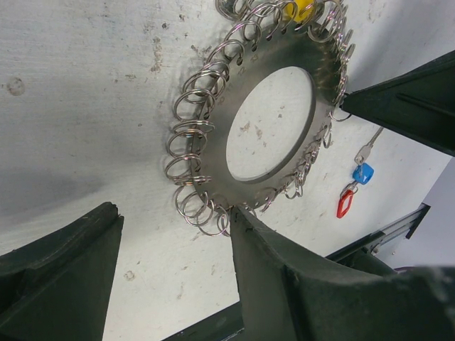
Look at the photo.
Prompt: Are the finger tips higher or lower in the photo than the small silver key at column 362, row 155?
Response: lower

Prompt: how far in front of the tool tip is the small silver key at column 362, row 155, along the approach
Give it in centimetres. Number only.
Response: 14.9

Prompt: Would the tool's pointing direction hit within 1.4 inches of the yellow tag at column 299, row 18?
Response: no

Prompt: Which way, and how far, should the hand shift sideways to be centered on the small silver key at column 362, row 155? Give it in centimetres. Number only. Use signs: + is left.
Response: -19.9

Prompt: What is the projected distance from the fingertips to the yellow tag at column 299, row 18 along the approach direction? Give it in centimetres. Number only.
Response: 9.9

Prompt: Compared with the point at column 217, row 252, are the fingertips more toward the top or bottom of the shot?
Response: top

